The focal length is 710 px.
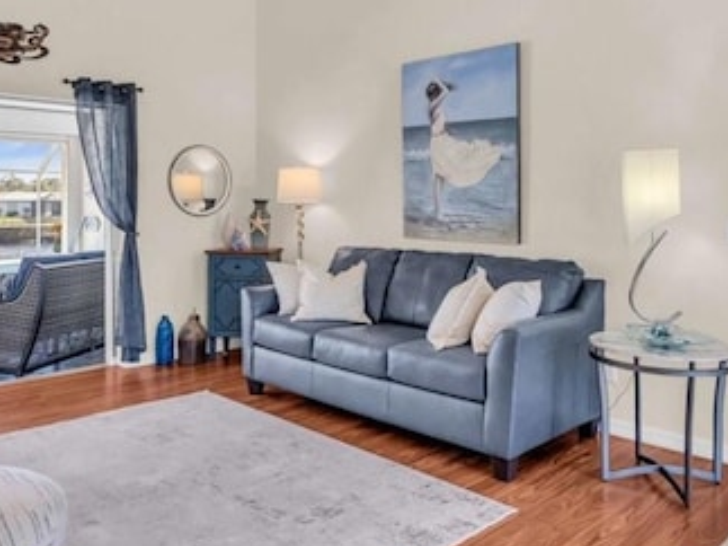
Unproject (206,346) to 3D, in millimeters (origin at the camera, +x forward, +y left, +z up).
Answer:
(5651, 1270, -574)

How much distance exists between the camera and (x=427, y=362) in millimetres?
3647

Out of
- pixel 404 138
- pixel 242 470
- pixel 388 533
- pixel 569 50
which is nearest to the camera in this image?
pixel 388 533

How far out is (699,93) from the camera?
3578mm

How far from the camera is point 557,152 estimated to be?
416 cm

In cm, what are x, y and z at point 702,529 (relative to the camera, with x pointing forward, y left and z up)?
(292, -134, -101)

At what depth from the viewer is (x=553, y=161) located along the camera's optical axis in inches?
165

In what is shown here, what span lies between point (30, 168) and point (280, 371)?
16.3 ft

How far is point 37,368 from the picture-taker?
5.41 meters

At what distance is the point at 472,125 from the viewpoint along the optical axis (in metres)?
4.48

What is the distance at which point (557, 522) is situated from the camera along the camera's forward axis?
2950 millimetres

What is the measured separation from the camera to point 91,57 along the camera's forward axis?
197 inches

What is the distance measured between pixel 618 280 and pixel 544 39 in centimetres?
148

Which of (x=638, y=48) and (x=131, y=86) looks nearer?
(x=638, y=48)

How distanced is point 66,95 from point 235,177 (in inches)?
61.2

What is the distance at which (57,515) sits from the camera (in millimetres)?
1911

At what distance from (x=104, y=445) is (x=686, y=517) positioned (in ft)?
9.13

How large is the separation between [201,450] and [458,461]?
131cm

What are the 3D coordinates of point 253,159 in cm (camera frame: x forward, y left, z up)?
(610, 97, 101)

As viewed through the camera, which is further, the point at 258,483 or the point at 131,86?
the point at 131,86

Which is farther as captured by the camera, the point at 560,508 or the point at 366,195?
the point at 366,195

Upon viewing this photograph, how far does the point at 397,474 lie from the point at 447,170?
82.5 inches

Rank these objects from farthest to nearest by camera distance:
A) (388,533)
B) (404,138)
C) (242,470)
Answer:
(404,138)
(242,470)
(388,533)
